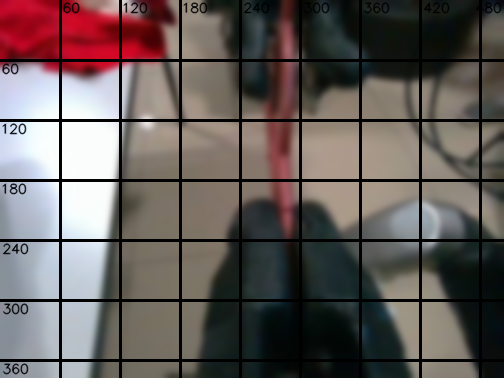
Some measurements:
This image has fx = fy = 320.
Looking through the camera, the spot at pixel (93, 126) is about 394 millimetres away.
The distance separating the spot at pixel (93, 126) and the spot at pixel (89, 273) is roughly 197 millimetres.
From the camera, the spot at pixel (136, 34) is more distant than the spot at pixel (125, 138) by 121 millimetres.
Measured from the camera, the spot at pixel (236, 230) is 79 millimetres away.
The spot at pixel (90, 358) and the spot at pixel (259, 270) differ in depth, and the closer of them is the spot at pixel (259, 270).
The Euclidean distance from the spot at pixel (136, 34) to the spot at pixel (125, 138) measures 225 millimetres.
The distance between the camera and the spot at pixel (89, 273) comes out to 280 millimetres.
